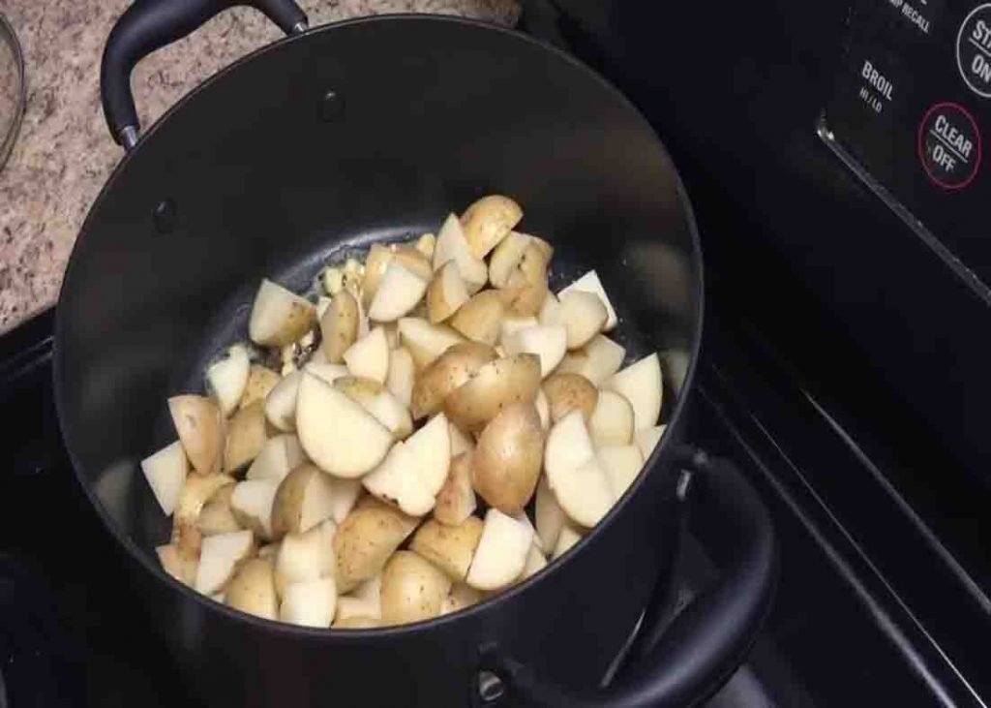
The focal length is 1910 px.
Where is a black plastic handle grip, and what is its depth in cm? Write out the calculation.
Pixel: (695, 628)
Opposite edges: (536, 707), (772, 527)
Span in pixels = sqrt((772 - 536)^2 + (707 - 527)^2) = 297 px
Physical span: about 10.3 cm
Depth = focal length * physical span / span in pixels = 1910 * 10.3 / 297 = 66.2 cm
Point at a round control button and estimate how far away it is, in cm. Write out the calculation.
Pixel: (949, 146)
Opposite edges: (944, 102), (955, 189)
Span in pixels = sqrt((955 - 944)^2 + (189 - 102)^2) = 88 px
Physical span: about 2.8 cm
Depth = focal length * physical span / span in pixels = 1910 * 2.8 / 88 = 60.8 cm
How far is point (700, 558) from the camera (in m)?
0.79
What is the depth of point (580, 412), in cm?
79.9
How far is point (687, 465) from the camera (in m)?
0.71
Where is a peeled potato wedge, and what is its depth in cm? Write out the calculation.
Pixel: (577, 472)
Opposite edges: (561, 418), (592, 526)
Span in pixels = sqrt((592 - 561)^2 + (526 - 418)^2) = 112 px
Physical span: about 4.5 cm
Depth = focal length * physical span / span in pixels = 1910 * 4.5 / 112 = 76.7 cm
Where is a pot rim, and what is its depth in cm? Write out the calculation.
Pixel: (503, 594)
Opposite edges: (176, 589), (617, 88)
Span in pixels = sqrt((617 - 176)^2 + (589 - 88)^2) = 667 px
Physical span: about 23.1 cm
Depth = focal length * physical span / span in pixels = 1910 * 23.1 / 667 = 66.1 cm
